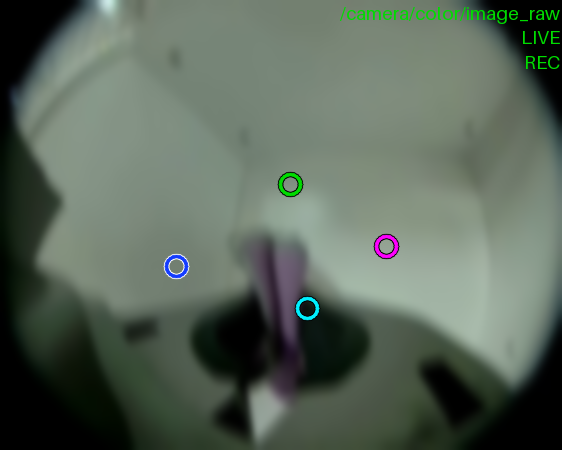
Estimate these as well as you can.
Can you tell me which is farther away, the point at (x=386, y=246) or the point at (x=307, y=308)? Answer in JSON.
{"estimate": "point at (x=386, y=246)"}
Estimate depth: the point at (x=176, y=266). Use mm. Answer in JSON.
{"estimate_mm": 115}
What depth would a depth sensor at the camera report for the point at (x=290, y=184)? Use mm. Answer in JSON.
{"estimate_mm": 186}
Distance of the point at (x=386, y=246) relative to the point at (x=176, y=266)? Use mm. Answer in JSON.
{"estimate_mm": 229}
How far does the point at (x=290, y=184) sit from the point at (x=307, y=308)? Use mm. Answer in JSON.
{"estimate_mm": 159}
